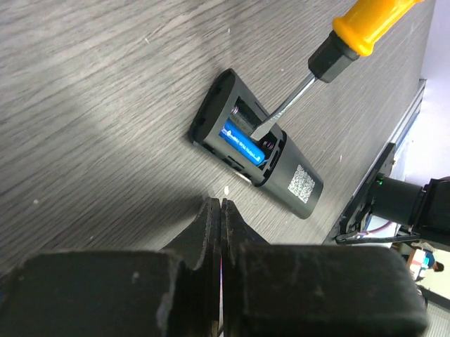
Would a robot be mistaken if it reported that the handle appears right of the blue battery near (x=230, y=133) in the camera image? No.
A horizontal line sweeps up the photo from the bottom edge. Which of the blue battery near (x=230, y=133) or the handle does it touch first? The blue battery.
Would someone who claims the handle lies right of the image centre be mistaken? No.
